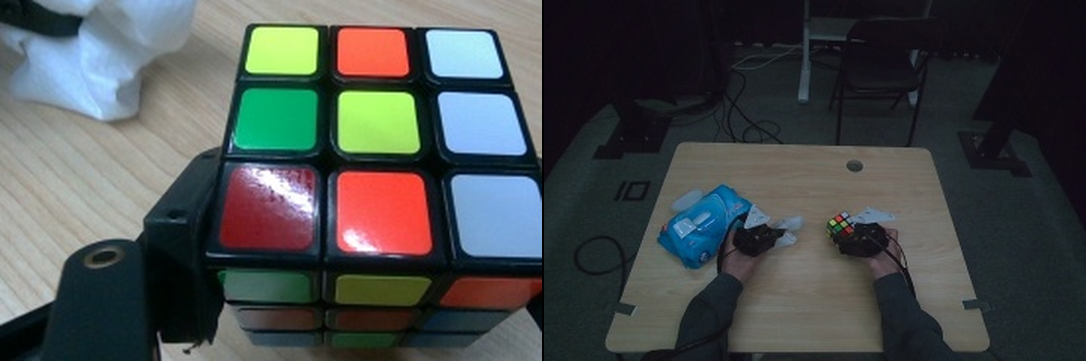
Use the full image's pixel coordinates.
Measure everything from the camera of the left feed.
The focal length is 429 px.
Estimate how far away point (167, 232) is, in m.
0.067
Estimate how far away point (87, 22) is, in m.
0.156
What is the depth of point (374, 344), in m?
0.099
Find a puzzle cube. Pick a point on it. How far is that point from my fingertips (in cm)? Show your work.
Where the fingertips would meet: at (355, 181), depth ≈ 11.2 cm
Puzzle cube: at (379, 177), depth ≈ 7.6 cm
Ahead = object depth − fingertip depth = 7.6 − 11.2 = -3.6 cm
Right of the fingertips ≈ 0.2 cm
Down from the fingertips ≈ -0.3 cm
Straight-line distance = √(ahead² + right² + down²) = √((-3.6)² + 0.2² + (-0.3)²) = 3.6 cm
